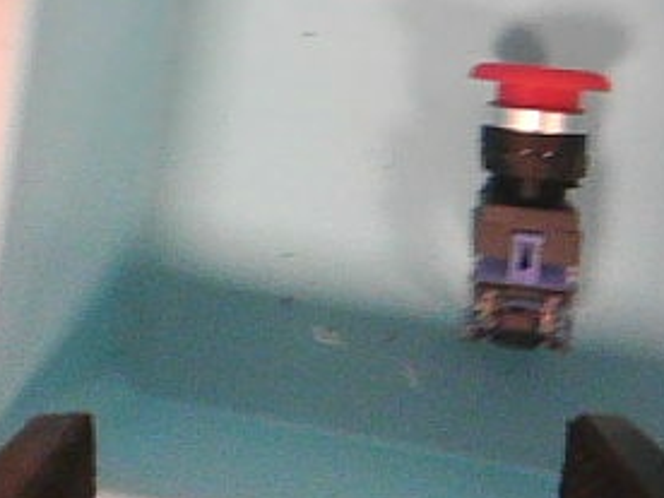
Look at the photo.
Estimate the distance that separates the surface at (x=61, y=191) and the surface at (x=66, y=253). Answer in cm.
Roughly 2.0 centimetres in a straight line.
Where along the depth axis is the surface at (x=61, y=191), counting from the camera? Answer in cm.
30.1 centimetres from the camera.
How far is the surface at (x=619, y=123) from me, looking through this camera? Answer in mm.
I'd say 352 millimetres.
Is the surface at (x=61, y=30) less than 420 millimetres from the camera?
yes
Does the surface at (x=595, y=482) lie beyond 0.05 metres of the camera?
yes
